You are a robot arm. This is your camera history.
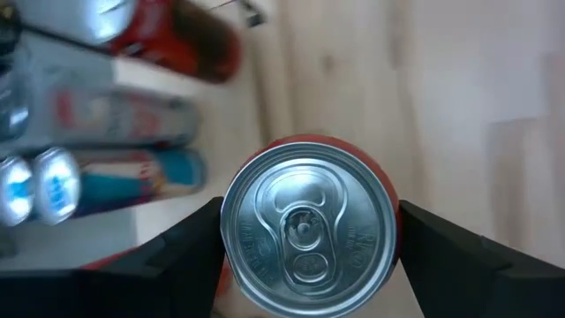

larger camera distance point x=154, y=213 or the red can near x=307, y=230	point x=154, y=213
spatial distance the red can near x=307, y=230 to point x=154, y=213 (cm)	30.9
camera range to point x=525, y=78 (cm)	23.1
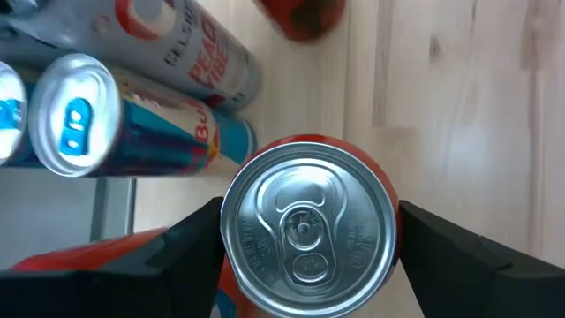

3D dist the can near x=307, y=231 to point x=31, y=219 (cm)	210.9
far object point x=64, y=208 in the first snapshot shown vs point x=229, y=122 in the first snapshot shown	point x=229, y=122 in the first snapshot shown
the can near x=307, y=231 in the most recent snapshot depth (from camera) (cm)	8.7
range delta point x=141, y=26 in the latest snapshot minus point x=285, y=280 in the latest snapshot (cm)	3.8
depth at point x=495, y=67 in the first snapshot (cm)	23.9
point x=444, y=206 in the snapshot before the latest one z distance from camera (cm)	25.9
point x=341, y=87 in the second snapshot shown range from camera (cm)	22.0
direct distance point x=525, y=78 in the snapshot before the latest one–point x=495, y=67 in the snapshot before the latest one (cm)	2.3
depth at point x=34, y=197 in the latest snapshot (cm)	160.1
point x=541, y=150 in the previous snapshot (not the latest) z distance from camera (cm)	22.9
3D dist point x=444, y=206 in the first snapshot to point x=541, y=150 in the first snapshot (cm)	8.5
